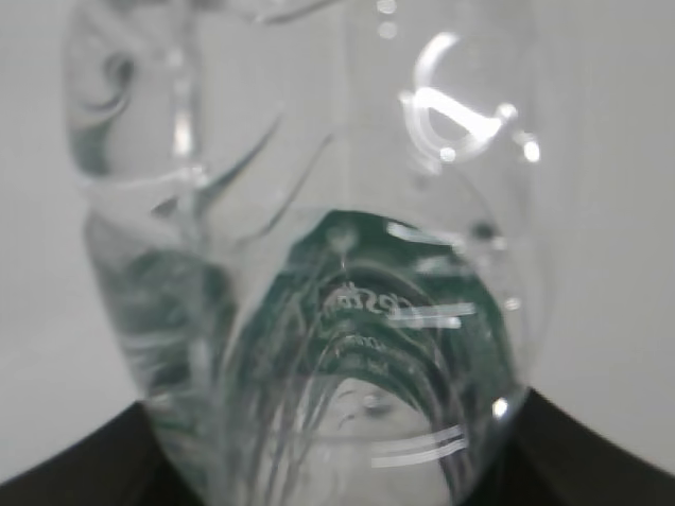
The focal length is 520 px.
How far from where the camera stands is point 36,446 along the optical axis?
0.262 m

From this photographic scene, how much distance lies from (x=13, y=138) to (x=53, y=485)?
0.680 feet

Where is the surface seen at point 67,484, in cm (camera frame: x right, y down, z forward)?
(-3.2, 2.8, 6.4)

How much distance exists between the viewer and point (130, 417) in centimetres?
8.1

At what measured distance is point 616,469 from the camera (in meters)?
0.067

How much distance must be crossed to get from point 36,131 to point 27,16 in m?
0.049

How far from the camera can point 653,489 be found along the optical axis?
0.201 feet

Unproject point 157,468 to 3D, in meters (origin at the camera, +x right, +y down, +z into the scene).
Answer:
(-0.023, 0.028, 0.069)

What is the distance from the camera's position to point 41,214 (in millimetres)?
247

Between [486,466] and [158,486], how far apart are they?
51 millimetres

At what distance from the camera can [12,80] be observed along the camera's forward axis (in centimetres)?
22.1

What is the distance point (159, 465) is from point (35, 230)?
21.4 centimetres

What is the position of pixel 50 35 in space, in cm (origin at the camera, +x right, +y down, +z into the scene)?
(-13.2, -10.0, 23.9)

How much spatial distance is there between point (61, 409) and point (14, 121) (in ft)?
0.484

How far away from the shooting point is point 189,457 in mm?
83

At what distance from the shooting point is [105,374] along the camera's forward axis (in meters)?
0.309

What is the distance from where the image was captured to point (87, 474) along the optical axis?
6.6 cm
